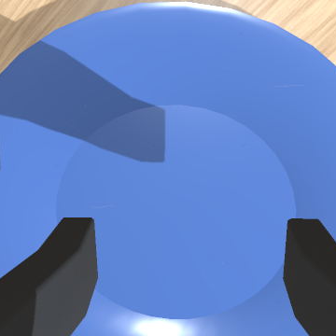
In gripper-forward terms, how far away is the plate at (175, 166) from the tips in cm?
Answer:
About 6.1 cm.
pointing at the plate at (175, 166): required horizontal and vertical move
Report lengths in cm.
Answer:
I'd say 0.7 cm to the left and 0.4 cm up.
